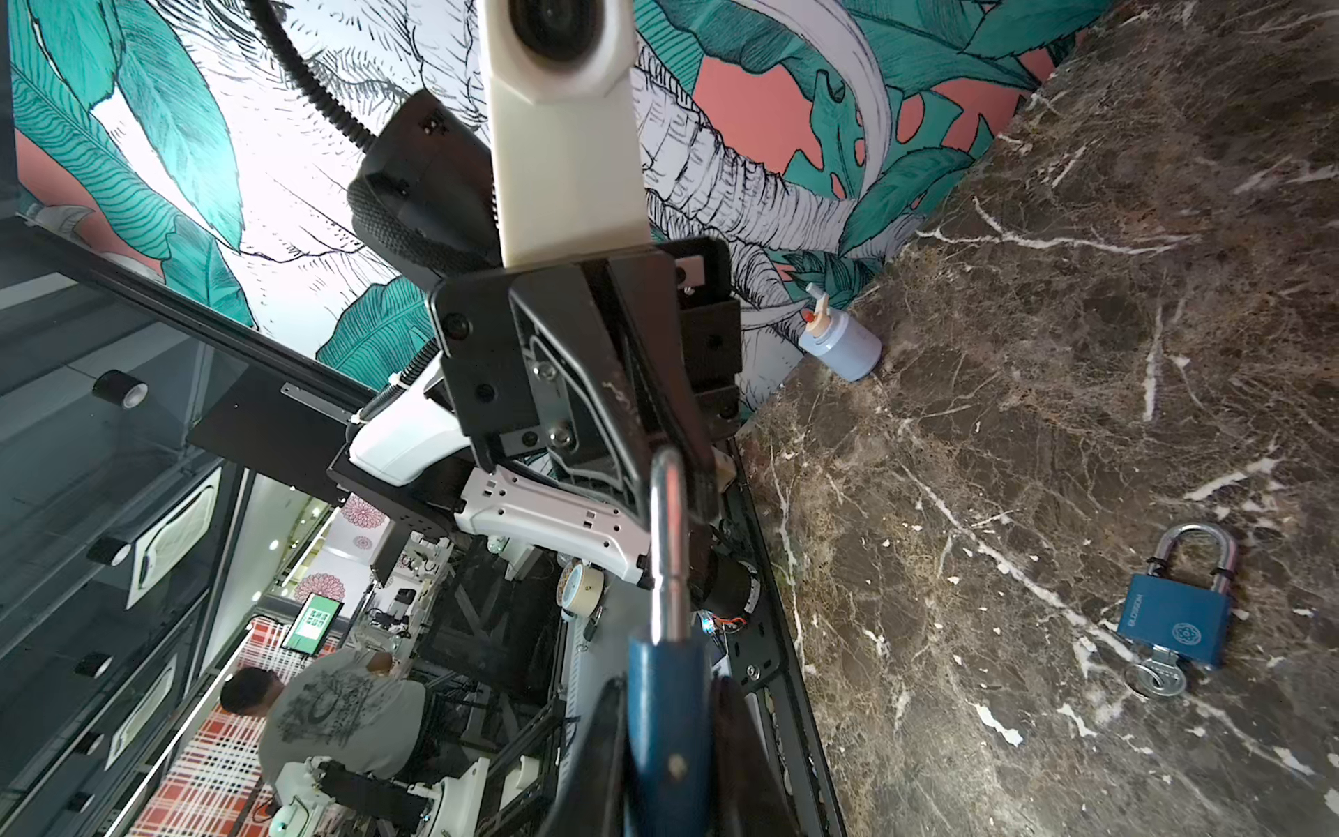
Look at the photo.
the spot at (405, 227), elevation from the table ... 42 centimeters.
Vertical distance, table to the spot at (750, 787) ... 31 centimeters.
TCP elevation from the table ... 31 centimeters.
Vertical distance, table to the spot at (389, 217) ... 42 centimeters.
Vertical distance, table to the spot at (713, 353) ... 30 centimeters.
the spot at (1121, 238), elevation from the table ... 0 centimeters.
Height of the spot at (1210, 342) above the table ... 0 centimeters.
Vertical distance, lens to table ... 37 centimeters.
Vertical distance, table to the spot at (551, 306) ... 36 centimeters.
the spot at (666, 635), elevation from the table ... 33 centimeters.
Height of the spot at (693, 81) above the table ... 31 centimeters.
